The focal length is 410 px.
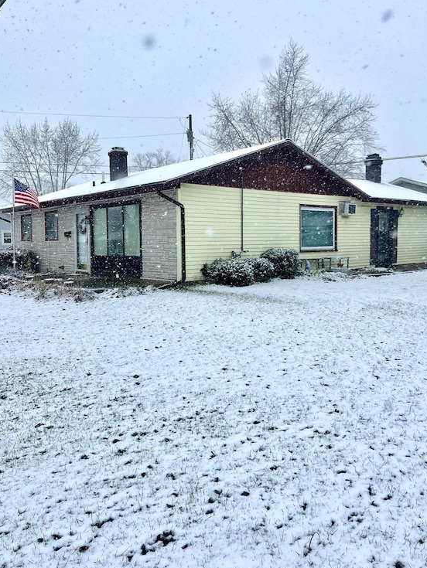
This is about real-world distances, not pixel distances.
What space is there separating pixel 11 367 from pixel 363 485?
13.0ft

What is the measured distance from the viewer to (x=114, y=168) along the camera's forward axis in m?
15.6

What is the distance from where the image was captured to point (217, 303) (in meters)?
8.24

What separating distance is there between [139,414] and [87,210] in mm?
11982

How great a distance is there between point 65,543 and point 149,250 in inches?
393

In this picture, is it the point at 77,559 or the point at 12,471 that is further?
the point at 12,471

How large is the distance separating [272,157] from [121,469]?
38.2ft

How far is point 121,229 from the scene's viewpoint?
12.8 m

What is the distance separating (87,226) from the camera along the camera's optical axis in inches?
561

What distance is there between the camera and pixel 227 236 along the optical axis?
11.8 m

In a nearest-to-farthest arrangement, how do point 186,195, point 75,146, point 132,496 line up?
point 132,496 < point 186,195 < point 75,146

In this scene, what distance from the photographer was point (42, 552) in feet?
6.67

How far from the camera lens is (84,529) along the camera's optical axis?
7.16 ft

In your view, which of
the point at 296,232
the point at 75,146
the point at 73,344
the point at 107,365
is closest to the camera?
the point at 107,365

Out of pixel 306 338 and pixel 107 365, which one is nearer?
pixel 107 365

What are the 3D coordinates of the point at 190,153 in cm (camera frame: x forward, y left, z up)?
(2549, 144, 821)

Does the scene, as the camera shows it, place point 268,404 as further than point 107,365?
No

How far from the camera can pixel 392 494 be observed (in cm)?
244

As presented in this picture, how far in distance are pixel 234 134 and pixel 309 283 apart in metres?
20.6

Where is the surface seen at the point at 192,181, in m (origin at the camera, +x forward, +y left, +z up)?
(10.75, 0.56, 2.70)

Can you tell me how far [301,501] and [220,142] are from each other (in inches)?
1157

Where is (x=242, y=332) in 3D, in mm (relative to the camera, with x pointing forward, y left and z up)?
(5989, -416, -696)

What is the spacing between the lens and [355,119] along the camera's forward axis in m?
27.9
